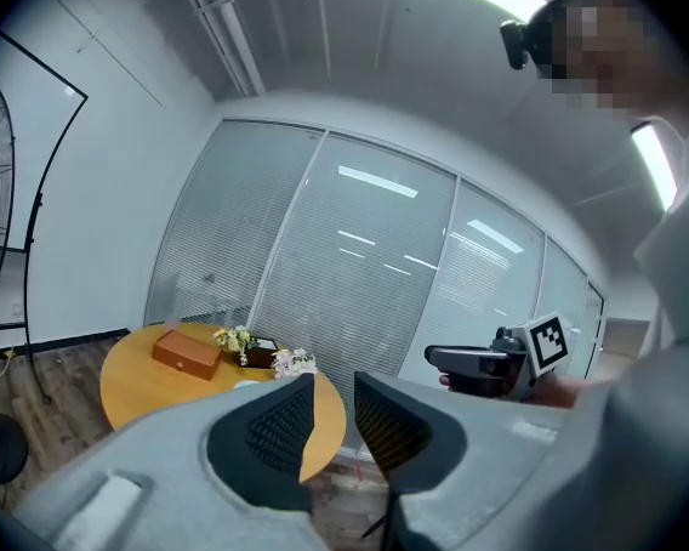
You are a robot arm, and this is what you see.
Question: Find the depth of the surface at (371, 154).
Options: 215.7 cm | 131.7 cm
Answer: 131.7 cm

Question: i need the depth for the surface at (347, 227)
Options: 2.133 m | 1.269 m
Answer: 1.269 m

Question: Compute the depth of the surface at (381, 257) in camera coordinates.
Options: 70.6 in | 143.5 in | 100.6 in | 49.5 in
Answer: 49.5 in

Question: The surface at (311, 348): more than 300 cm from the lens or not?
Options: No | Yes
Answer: No

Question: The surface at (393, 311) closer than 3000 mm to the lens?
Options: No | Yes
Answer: Yes

